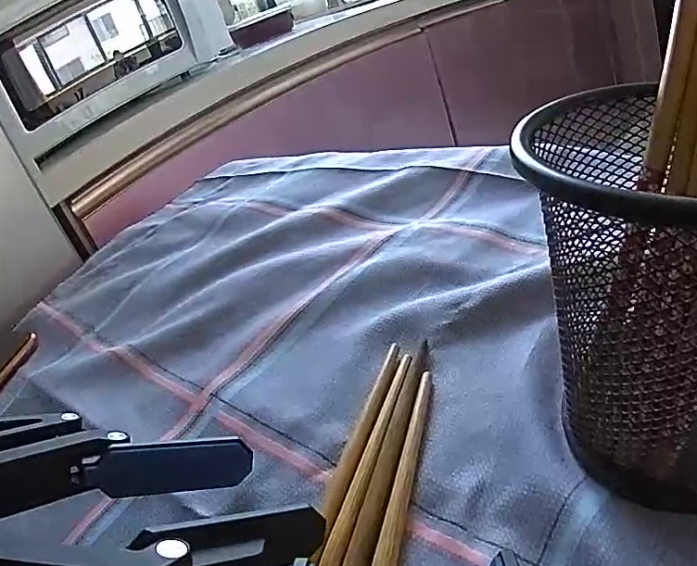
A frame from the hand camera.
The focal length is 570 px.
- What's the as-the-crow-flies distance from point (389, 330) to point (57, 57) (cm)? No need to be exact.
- 77 centimeters.
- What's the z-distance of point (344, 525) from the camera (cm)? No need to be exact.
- 16 centimeters.
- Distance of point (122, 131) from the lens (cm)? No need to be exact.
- 64 centimeters.
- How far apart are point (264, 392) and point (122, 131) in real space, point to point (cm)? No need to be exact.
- 53 centimeters.
